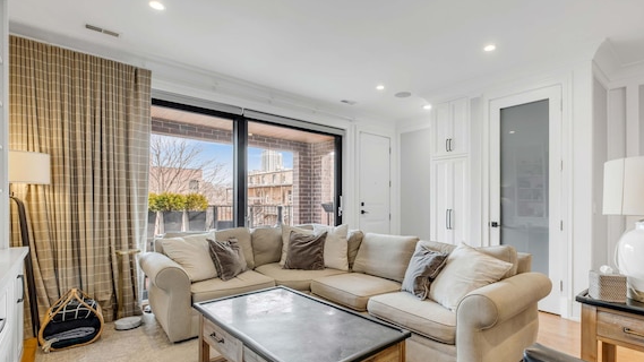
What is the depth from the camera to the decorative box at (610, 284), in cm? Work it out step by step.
Edge pixels: (588, 287), (627, 287)
True size across the view ≈ 18.0 cm
Size in pixels = 627 - 588 = 39 px
Focal length ≈ 340 px
Depth = focal length * true size / size in pixels = 340 * 18.0 / 39 = 156.9 cm
